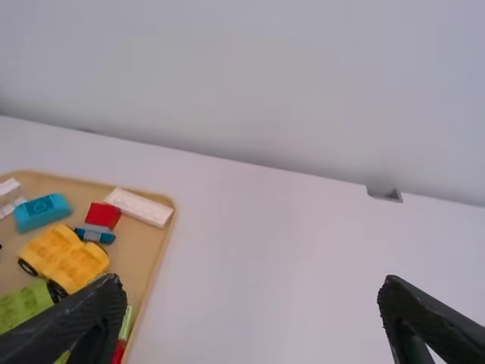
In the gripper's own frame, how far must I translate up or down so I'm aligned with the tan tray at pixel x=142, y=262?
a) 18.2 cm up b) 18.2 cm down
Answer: b
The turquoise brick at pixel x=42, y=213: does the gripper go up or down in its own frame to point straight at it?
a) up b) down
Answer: b
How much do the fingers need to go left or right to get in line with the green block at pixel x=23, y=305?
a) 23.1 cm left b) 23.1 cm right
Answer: a
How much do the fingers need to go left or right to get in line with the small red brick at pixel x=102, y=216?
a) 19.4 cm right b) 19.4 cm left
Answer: b
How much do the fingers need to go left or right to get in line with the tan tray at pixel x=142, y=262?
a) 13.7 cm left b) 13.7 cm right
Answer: a
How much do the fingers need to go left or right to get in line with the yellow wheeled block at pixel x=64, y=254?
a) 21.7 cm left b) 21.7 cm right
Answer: a
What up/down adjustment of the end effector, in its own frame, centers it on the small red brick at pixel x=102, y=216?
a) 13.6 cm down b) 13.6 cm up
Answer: a
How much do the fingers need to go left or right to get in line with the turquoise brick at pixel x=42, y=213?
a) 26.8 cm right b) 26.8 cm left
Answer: b
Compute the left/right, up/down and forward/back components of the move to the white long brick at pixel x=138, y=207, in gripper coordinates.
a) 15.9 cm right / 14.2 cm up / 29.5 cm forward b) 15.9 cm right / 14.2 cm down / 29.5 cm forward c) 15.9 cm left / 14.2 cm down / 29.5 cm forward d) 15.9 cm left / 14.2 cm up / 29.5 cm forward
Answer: c
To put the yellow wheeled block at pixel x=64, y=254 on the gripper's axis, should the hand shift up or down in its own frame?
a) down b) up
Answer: a
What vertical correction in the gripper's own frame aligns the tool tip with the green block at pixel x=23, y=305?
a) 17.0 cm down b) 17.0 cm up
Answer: a
